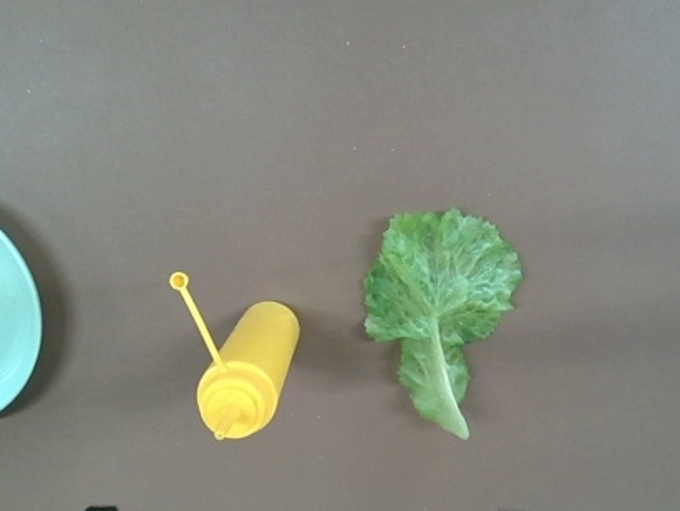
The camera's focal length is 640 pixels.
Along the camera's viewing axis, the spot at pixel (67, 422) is 53 cm out.
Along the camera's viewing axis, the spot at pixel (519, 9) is 46 cm out.
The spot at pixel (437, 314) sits 48 cm from the camera.
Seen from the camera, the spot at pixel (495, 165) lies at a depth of 48 cm.
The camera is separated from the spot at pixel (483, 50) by 46 cm.
